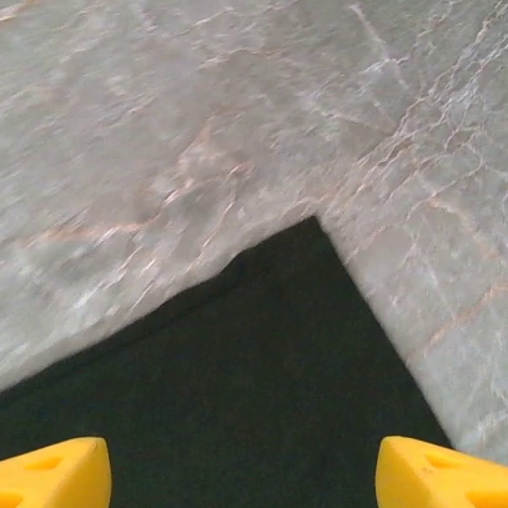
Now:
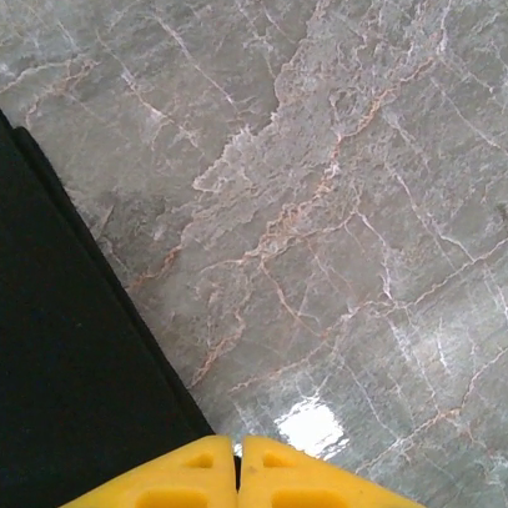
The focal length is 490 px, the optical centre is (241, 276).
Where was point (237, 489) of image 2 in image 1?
on the gripper
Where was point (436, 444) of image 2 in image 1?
out of view
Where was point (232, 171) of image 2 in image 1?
out of view
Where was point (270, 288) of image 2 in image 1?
out of view
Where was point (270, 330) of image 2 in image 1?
out of view
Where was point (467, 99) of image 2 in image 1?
out of view
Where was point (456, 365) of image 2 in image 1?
out of view
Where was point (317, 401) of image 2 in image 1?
out of view
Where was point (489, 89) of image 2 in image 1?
out of view
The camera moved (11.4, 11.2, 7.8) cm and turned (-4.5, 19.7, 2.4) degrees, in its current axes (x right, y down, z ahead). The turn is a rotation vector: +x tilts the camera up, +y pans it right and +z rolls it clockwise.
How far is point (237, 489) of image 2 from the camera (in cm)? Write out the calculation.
Same point in image 1: it moves with the camera, so can't triangulate
Depth by eye ~ 7.0 cm
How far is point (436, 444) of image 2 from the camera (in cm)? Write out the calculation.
Same point in image 1: out of view, so can't triangulate
Depth by eye ~ 14.0 cm
